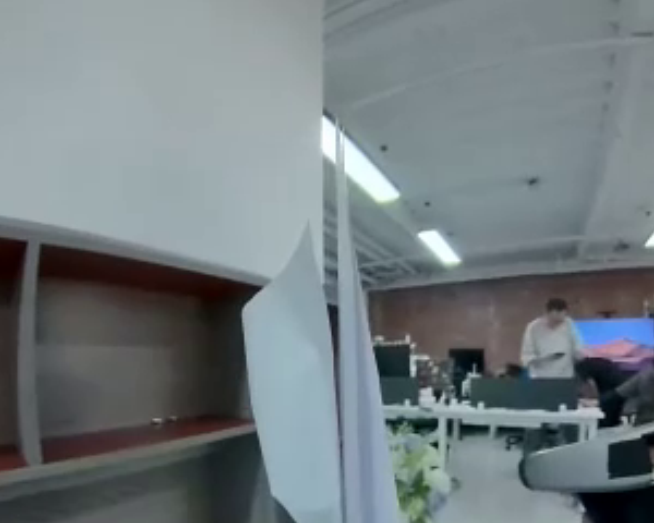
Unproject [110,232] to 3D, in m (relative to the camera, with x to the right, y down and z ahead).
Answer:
(-0.311, -0.059, 0.449)

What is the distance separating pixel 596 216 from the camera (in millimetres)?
3276

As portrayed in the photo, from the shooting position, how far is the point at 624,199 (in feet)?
9.34

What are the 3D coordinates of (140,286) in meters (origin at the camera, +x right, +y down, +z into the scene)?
(-0.273, 0.024, 0.458)

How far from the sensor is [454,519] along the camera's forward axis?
5.959 ft

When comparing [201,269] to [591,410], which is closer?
[201,269]

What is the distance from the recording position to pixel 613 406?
211.7 cm

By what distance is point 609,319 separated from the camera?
3685 mm

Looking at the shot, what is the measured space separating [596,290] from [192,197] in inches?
210.46

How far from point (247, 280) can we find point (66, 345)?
26.3 cm

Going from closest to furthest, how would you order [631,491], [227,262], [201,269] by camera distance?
1. [631,491]
2. [201,269]
3. [227,262]

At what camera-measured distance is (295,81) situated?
95.1 cm

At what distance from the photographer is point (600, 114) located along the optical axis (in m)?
2.06

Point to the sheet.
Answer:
(360,469)

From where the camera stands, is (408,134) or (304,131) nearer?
(304,131)

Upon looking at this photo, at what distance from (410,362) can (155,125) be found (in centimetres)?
259.4

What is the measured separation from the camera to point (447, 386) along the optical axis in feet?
8.43

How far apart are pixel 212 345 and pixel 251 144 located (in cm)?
45.3
